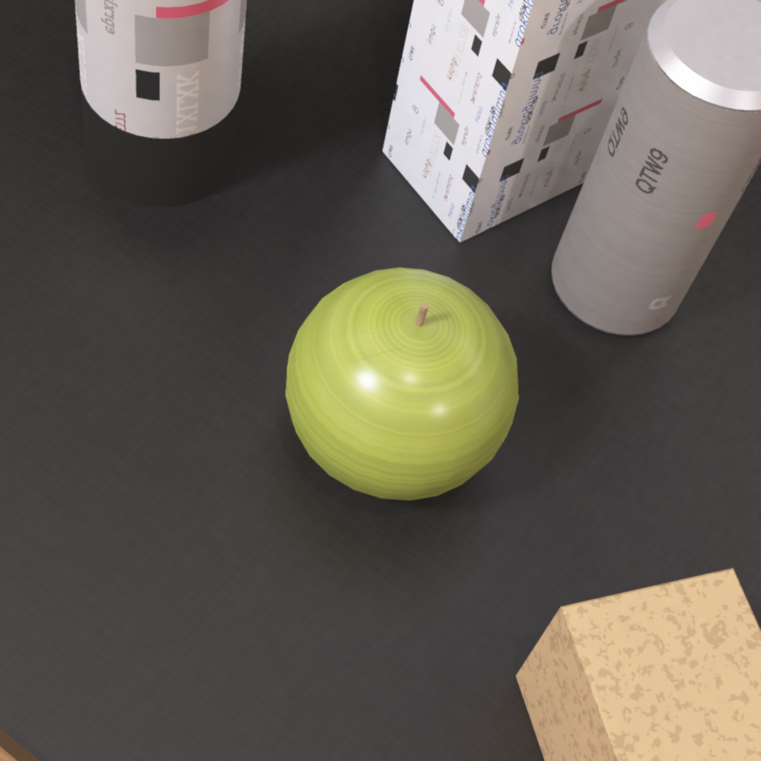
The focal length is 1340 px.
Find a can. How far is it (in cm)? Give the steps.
Pixel: (666, 167)
Opposite edges: (603, 134), (743, 191)
Span in pixels = sqrt((743 - 603)^2 + (191 - 134)^2) = 151 px
Actual span: about 5.1 cm
Distance from the camera = focal length * actual span / span in pixels = 1340 * 5.1 / 151 = 45.3 cm
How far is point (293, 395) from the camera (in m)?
0.442
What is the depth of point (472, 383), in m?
0.426
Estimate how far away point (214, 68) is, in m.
0.477
